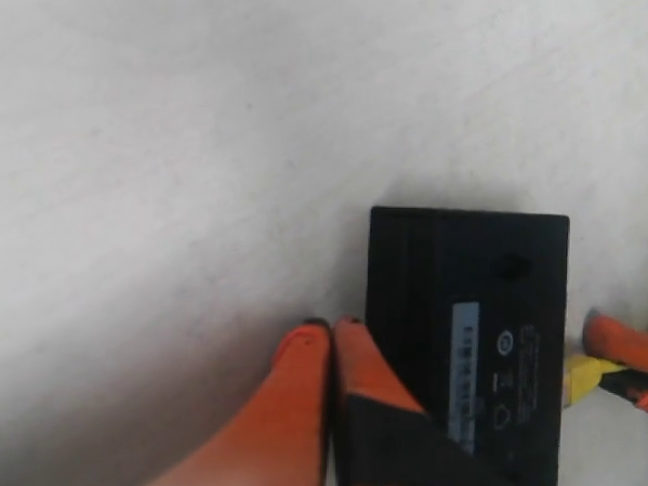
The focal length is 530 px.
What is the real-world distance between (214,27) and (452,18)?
0.07 m

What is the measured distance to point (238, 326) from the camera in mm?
118

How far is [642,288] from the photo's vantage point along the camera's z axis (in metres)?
0.23

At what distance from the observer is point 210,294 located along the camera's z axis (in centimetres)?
11.4

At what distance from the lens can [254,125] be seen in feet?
0.38

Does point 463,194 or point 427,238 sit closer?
point 427,238

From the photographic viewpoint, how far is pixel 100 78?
98 mm

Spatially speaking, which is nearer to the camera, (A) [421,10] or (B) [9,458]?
(B) [9,458]

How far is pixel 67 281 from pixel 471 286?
0.268ft

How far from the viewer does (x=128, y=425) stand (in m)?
0.11

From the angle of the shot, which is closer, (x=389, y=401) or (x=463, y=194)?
(x=389, y=401)

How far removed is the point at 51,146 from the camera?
0.309 feet

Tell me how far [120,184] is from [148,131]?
12 millimetres

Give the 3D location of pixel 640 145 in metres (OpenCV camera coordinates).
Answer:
(0.131, -0.040, 0.219)

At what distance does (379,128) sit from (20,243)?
0.09 m

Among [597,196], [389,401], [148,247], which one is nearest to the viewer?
[389,401]

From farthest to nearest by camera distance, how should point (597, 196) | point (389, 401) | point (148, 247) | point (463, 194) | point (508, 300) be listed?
point (597, 196)
point (463, 194)
point (508, 300)
point (148, 247)
point (389, 401)

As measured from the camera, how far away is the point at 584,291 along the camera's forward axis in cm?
20.0

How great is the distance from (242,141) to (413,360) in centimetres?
6.1

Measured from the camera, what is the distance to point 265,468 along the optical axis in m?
0.07

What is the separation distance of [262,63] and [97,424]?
8.0cm

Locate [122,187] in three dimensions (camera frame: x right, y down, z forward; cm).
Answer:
(-3.8, -1.1, 10.2)

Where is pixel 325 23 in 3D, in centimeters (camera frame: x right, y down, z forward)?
(0.0, -5.3, 12.5)
